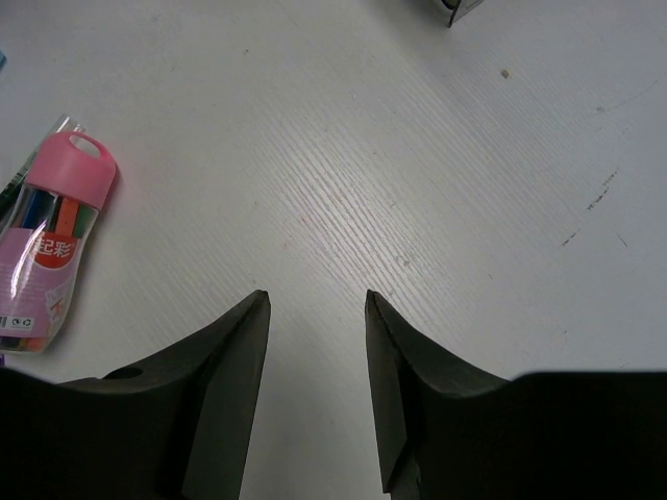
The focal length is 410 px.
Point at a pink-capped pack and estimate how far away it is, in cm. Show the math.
Pixel: (54, 234)
Endpoints: (3, 352), (82, 131)
Size in the image = √((82 - 3)² + (352 - 131)²) = 235 px
Actual size ≈ 13.8 cm
Depth = focal length × actual size / size in the image = 410 × 13.8 / 235 = 24.1 cm
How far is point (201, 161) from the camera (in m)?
0.28
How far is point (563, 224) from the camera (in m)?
0.28
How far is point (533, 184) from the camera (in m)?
0.28
